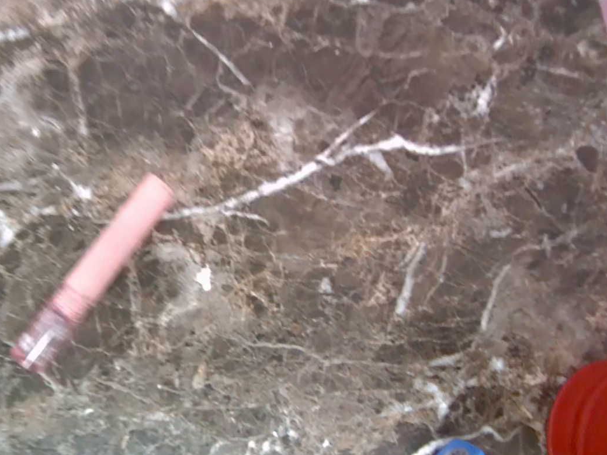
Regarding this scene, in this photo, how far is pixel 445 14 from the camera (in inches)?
11.20

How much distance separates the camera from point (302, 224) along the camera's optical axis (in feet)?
0.753

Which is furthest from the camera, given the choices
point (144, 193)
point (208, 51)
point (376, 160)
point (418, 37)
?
point (418, 37)

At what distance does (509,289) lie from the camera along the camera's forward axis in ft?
0.891

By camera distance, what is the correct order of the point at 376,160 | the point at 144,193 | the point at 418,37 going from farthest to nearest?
the point at 418,37 → the point at 376,160 → the point at 144,193

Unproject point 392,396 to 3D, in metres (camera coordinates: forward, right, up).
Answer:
(0.234, 0.047, -0.089)

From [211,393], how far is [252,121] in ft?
0.466

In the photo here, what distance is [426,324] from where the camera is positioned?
0.248m

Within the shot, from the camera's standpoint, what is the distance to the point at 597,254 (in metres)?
0.298

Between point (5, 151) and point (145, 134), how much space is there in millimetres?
73

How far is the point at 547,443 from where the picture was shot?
265 mm

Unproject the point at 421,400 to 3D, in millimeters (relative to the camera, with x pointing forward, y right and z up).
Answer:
(240, 63, -92)

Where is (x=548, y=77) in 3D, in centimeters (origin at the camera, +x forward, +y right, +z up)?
(30.5, 15.1, 8.8)

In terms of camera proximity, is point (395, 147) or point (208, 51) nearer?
point (208, 51)

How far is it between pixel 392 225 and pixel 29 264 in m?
0.202

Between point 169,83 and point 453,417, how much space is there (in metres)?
0.239

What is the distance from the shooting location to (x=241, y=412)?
202 mm

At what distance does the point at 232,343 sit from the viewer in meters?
0.205

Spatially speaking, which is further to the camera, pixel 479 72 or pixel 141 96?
pixel 479 72

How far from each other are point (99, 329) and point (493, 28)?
0.297 metres

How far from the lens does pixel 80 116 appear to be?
0.631 ft

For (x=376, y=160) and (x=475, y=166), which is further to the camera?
(x=475, y=166)

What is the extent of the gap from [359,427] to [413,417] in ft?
0.108
